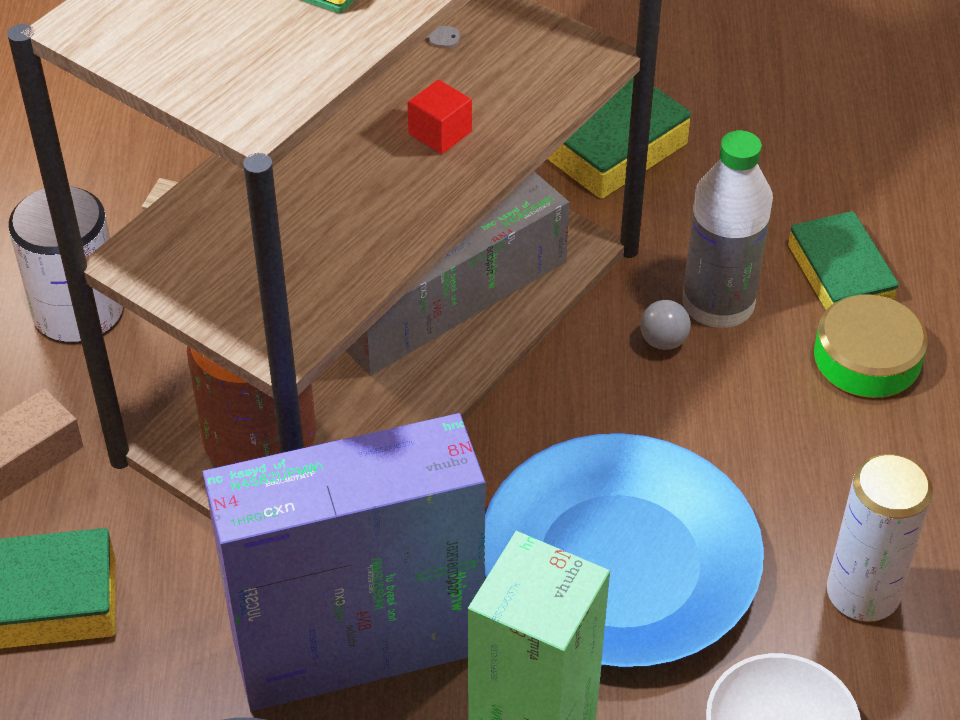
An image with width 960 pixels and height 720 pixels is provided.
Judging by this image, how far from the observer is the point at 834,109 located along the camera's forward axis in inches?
67.18

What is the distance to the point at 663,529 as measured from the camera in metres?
1.40

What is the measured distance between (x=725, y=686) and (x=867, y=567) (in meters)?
0.13

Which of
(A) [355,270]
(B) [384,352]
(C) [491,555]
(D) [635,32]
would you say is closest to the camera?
(A) [355,270]

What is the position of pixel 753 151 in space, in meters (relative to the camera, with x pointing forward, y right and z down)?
(1.417, 0.204, -0.156)

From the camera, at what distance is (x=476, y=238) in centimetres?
148.5

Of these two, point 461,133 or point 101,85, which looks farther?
point 461,133

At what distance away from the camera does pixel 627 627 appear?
1.34 meters

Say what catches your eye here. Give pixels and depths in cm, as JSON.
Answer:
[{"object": "can", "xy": [878, 537], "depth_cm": 127.2}]

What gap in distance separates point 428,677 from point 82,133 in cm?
64.0

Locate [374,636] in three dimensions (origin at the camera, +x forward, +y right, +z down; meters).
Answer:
(1.277, -0.071, 0.186)

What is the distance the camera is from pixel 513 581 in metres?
1.13

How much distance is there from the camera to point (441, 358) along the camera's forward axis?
1497 millimetres

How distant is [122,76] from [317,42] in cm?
11.6

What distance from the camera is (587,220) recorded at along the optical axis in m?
1.60

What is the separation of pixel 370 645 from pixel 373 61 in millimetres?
407

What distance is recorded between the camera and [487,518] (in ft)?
4.54
